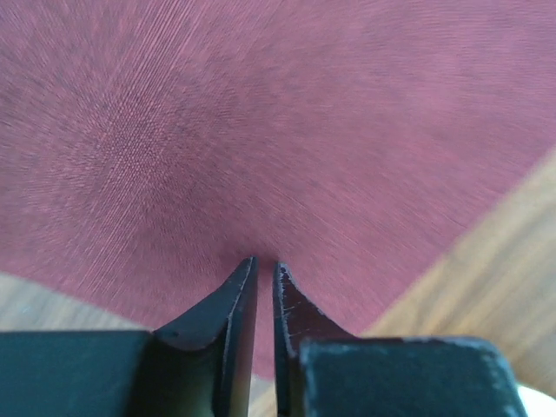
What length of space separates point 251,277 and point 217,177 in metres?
0.041

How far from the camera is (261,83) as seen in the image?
0.119 metres

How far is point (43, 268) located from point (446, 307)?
0.197 metres

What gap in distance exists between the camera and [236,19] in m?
0.109

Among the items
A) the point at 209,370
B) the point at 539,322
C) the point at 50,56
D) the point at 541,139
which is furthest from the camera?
the point at 539,322

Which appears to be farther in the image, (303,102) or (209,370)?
(303,102)

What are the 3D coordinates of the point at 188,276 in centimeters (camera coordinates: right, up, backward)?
(-4.3, -2.9, -15.1)

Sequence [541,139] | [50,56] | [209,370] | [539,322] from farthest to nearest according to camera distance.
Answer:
[539,322], [541,139], [50,56], [209,370]

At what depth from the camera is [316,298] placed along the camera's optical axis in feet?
0.551

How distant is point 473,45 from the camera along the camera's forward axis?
0.402 ft

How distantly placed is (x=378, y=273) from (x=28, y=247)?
0.154 m

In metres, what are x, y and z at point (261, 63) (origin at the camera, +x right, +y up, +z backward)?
(-0.008, 0.051, -0.116)

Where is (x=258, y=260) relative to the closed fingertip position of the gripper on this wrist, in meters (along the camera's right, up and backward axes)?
(-0.003, 0.003, -0.003)

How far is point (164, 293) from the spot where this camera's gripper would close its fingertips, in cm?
4.8

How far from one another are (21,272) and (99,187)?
0.054 m

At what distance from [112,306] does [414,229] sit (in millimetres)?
143

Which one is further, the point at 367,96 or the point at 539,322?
the point at 539,322

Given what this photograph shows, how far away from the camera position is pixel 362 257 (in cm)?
16.0

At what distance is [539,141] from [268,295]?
5.39 inches

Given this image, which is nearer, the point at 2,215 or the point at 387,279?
the point at 2,215

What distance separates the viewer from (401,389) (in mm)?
30

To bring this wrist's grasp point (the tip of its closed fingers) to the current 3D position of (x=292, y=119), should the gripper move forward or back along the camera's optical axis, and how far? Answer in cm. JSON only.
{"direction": "back", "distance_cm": 2.2}

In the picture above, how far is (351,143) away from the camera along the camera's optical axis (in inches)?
5.25

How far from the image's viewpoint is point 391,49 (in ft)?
0.392

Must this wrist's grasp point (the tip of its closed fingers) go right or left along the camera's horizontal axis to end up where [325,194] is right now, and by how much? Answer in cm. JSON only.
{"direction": "right", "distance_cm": 2.6}

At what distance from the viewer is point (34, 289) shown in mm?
146

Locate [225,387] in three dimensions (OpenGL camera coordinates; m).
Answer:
(-0.009, -0.027, -0.051)
